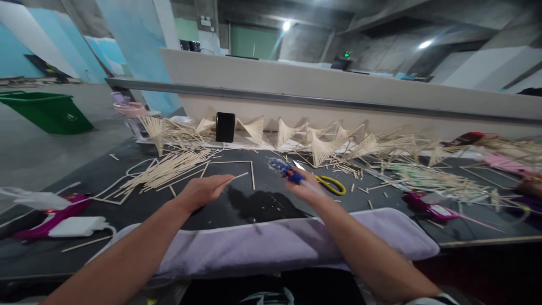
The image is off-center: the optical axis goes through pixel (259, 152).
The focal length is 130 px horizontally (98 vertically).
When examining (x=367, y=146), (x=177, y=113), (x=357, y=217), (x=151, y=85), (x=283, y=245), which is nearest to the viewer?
(x=283, y=245)

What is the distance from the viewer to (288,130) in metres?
0.627

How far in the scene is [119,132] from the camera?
5.835 feet

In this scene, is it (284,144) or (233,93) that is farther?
(284,144)

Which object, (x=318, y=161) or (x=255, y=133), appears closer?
(x=318, y=161)

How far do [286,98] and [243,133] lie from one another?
30.8 centimetres

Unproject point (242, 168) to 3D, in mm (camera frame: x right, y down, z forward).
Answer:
(-64, 77, 491)

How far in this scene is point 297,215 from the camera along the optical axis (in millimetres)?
349

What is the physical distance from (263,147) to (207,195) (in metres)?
0.401

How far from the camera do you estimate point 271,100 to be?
0.607 metres

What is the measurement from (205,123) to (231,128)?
133mm

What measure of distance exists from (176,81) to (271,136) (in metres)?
0.504

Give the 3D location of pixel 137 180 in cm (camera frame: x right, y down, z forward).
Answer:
(-34.4, 10.3, 37.6)

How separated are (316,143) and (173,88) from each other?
0.642 m

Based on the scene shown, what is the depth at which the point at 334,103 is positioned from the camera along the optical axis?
2.081ft

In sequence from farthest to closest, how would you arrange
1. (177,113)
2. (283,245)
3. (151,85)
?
(177,113) > (151,85) > (283,245)

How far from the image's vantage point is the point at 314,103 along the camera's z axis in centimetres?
63.2

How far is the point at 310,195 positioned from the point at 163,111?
2.404 m

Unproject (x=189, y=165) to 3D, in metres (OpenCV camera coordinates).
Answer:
(-0.249, 0.060, 0.470)

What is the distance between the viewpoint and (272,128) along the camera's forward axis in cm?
71.7

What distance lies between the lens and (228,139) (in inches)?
23.05

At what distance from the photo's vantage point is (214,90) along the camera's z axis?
54.6 centimetres
